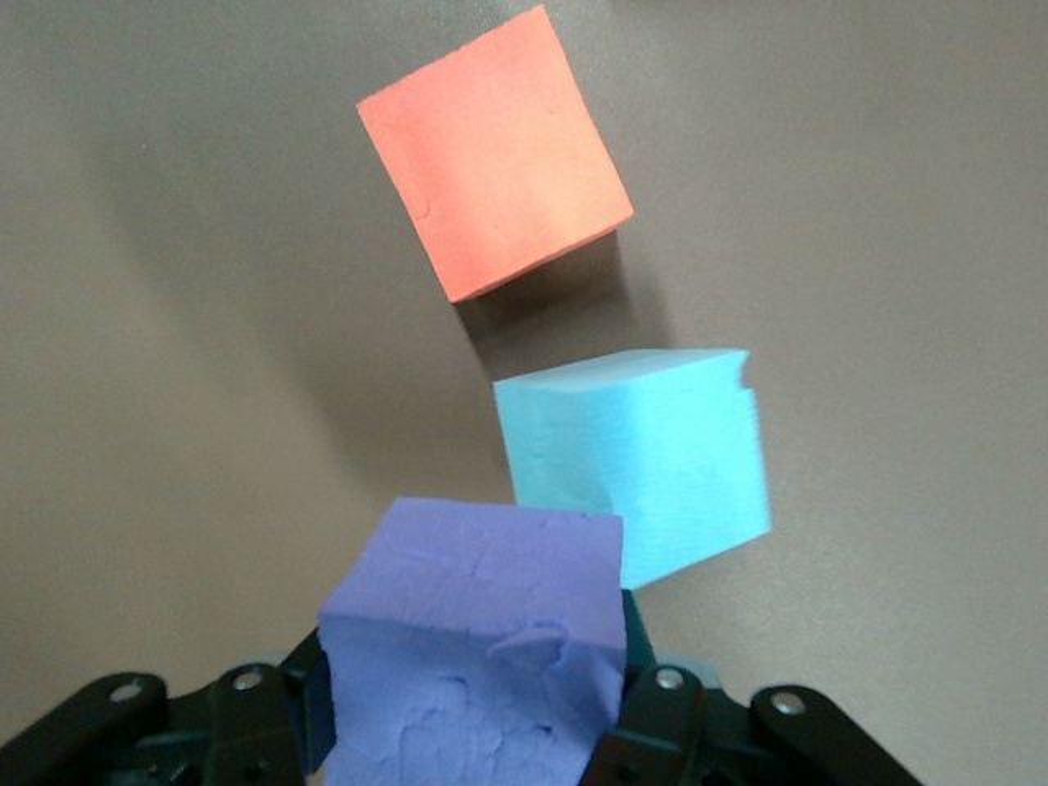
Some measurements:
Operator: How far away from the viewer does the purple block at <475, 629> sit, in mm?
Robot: 123 millimetres.
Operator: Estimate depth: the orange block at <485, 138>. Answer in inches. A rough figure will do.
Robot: 7 inches.
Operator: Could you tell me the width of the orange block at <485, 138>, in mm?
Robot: 56 millimetres.
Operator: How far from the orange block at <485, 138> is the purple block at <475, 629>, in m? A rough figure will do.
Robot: 0.13 metres.
